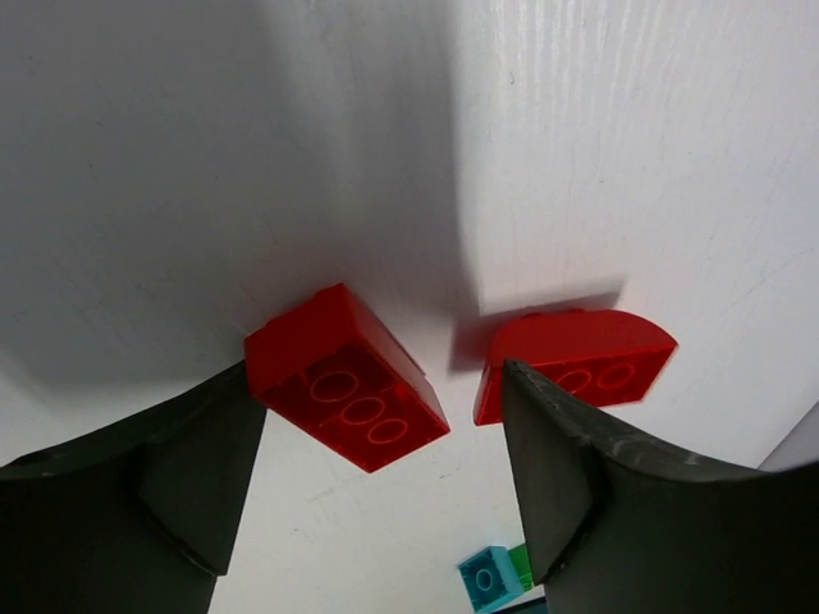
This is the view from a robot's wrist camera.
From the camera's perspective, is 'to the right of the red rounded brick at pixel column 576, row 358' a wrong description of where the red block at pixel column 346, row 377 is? Yes
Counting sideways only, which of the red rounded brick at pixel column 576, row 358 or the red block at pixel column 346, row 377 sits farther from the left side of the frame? The red rounded brick
